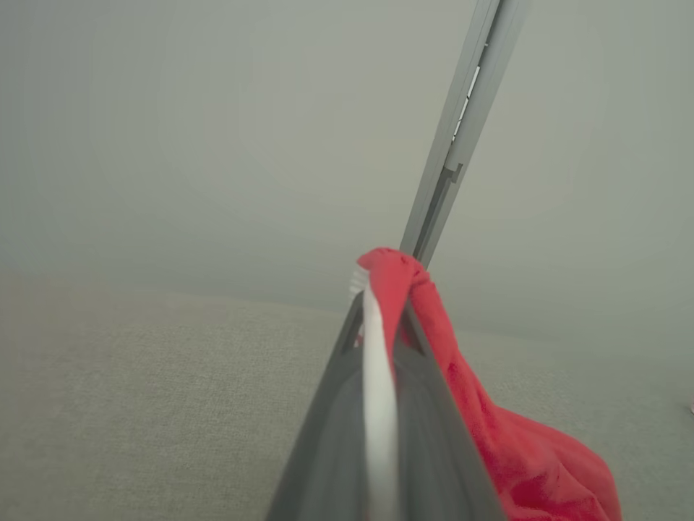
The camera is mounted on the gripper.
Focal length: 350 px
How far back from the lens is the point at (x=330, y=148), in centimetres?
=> around 58.4cm
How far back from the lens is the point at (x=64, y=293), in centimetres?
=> around 34.2cm
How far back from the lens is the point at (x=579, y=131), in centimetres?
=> around 56.1cm
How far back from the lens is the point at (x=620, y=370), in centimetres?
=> around 39.8cm
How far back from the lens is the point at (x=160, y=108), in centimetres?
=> around 56.1cm
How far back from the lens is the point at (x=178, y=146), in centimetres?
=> around 58.8cm
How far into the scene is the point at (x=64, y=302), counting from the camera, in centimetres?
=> around 33.1cm
